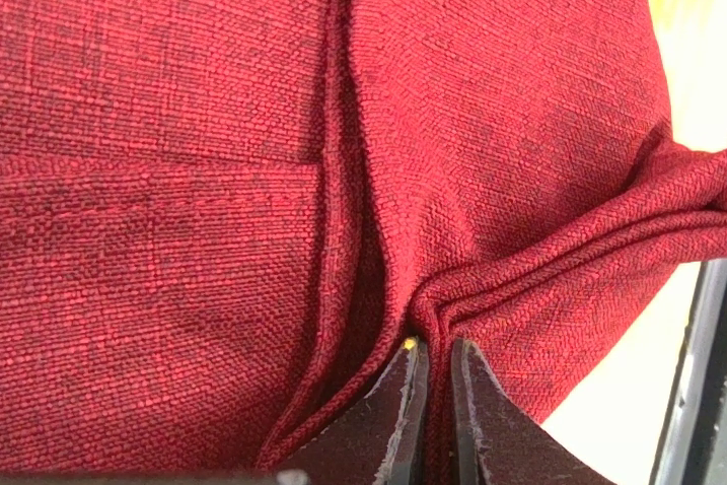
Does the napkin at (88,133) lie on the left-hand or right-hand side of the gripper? left
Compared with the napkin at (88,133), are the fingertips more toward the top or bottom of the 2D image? bottom
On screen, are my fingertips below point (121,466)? no
